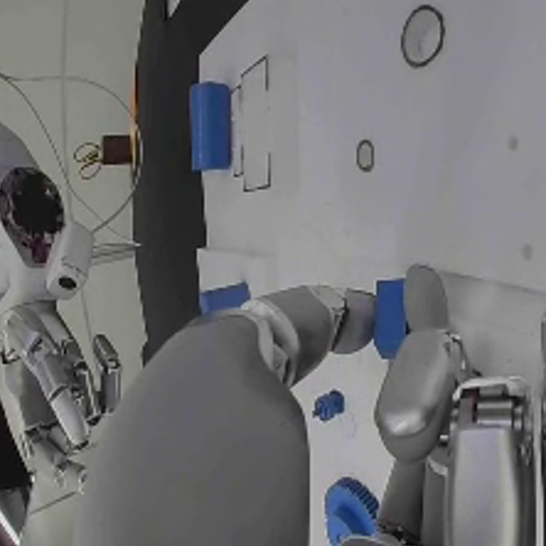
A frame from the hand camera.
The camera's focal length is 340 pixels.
**Give me the depth of the spot at pixel (200, 229). Answer in centimeters.**
Close to 39.2 centimetres.

**Say which is nearer to the lens: the spot at pixel (254, 84) or the spot at pixel (466, 124).**
It's the spot at pixel (466, 124).

**How far is the spot at pixel (507, 1) located from the spot at pixel (200, 229), in centimeters?**
It comes to 34.5 centimetres.

**Tell me the distance from the camera to the spot at pixel (478, 308). Answer in centimeters.**
Somewhere near 11.2 centimetres.

